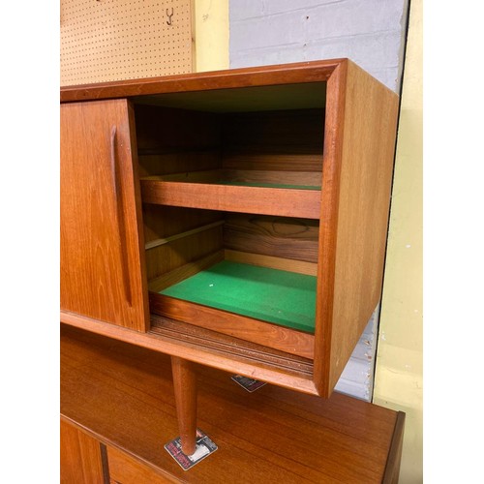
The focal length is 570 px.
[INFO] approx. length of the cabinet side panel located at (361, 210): 0.510 m
